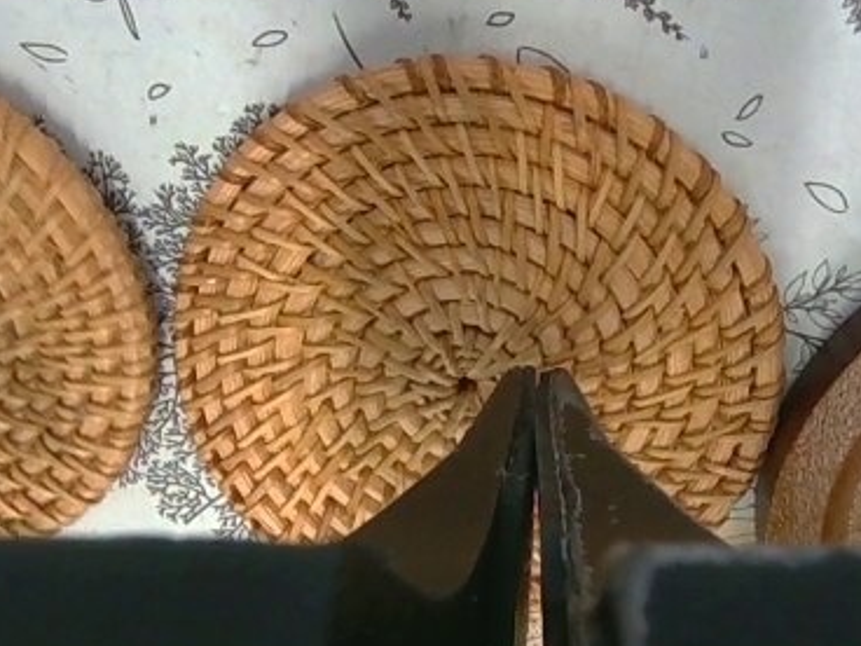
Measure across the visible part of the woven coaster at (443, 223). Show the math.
Actual size ~ 10.1 cm
Edges: (178, 306), (772, 282)
Apparent size = sqrt((772 - 178)**2 + (306 - 282)**2) = 594 px
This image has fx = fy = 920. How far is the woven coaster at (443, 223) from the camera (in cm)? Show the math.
Depth = focal length * actual size / apparent size = 920 * 10.1 / 594 = 15.6 cm
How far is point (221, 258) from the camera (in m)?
0.153
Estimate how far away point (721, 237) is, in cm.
14.8
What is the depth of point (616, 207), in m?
0.147
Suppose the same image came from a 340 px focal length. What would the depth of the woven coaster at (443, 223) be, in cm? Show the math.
Depth = focal length * actual size / apparent size = 340 * 10.1 / 594 = 5.8 cm
